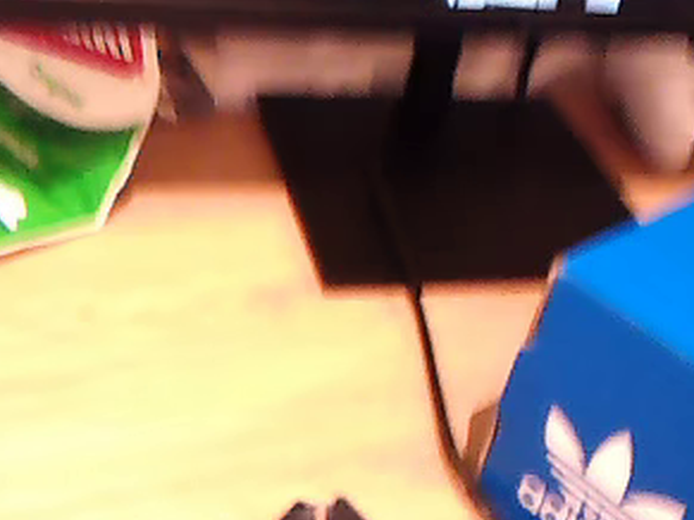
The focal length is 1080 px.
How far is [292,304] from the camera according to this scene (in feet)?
1.652

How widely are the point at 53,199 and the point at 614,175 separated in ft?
1.070

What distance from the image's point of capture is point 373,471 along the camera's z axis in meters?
0.421

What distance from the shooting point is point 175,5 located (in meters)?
0.443

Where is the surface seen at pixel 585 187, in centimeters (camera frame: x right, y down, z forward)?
(13.6, -4.2, 62.9)

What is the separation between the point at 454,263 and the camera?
1.790 feet

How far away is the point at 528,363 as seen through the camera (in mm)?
367

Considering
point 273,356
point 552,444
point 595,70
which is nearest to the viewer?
point 552,444

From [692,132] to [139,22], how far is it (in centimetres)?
35.8

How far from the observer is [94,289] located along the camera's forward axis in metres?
0.488

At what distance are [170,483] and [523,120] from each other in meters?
0.381

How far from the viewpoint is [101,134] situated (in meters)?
0.553

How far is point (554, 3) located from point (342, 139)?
0.178 meters

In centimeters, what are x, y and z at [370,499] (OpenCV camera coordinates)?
(0.9, 9.2, 40.8)

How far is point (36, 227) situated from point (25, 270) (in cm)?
2.6

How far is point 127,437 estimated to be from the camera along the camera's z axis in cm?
41.3

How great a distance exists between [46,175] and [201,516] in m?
0.224

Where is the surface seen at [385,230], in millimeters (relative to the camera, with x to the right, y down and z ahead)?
(20, -15, 563)

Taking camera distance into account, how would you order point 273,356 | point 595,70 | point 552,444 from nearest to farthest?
point 552,444 → point 273,356 → point 595,70

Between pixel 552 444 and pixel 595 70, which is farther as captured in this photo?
pixel 595 70

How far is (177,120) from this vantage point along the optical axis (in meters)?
0.633

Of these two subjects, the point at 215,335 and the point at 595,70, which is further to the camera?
the point at 595,70

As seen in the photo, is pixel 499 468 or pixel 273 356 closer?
pixel 499 468
